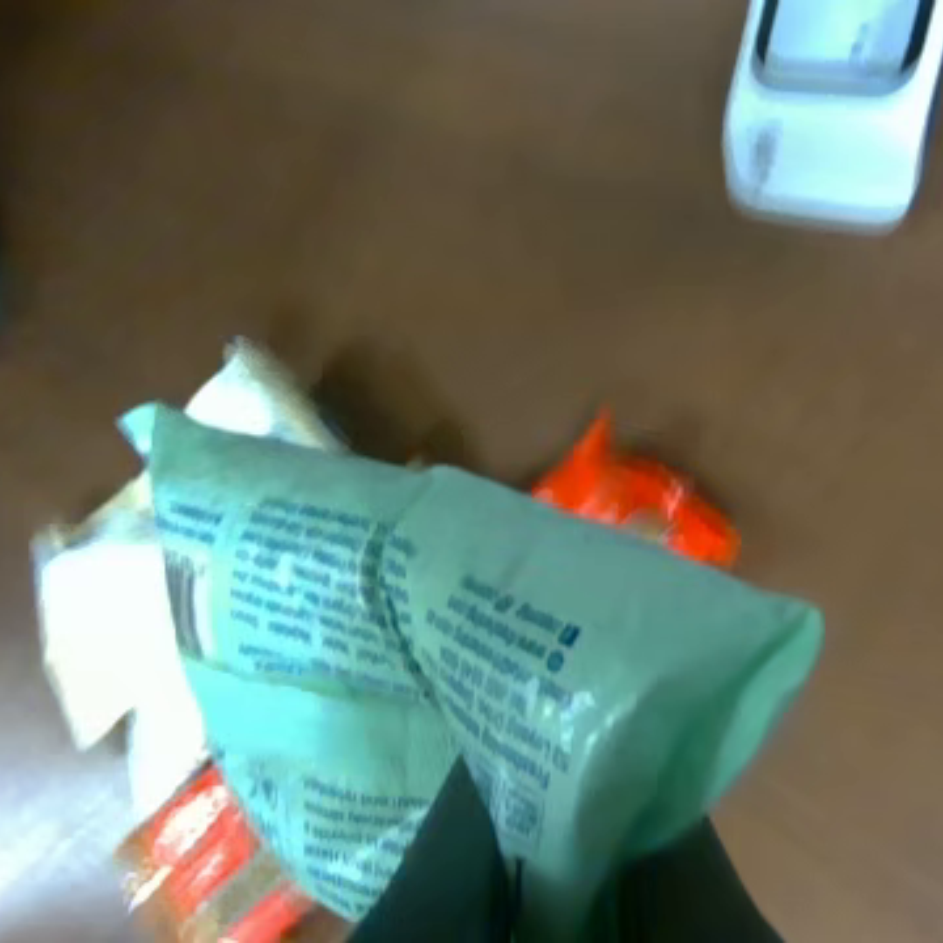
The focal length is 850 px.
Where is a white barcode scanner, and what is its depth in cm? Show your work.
Pixel: (839, 61)
Edge pixels: (734, 82), (927, 123)
Size in the image = sqrt((927 - 734)**2 + (123 - 82)**2) = 197 px
True size ~ 8.8 cm
Distance = focal length * true size / size in the image = 850 * 8.8 / 197 = 38.0 cm
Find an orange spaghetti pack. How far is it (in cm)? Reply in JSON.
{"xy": [616, 488], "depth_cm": 37.3}
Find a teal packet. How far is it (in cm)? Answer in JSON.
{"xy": [425, 624], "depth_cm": 8.7}
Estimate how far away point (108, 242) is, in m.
0.604
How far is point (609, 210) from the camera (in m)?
0.473
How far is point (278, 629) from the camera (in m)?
0.105
